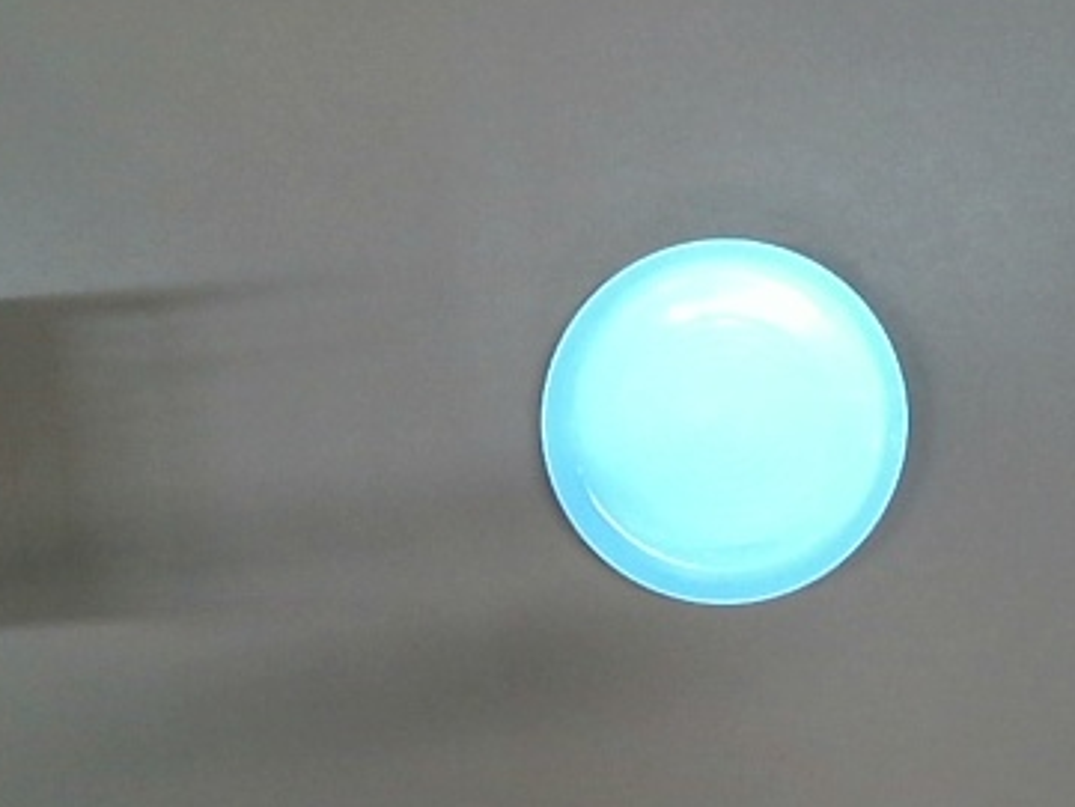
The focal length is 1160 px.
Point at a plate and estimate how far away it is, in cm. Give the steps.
Position in the image: (725, 400)
Opposite edges: (540, 421), (906, 421)
Size in pixels = 906 - 540 = 366 px
Physical size ≈ 18.7 cm
Depth = focal length * physical size / size in pixels = 1160 * 18.7 / 366 = 59.3 cm
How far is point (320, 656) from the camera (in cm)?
61.3
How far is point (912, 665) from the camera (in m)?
0.609
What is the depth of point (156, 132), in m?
0.589
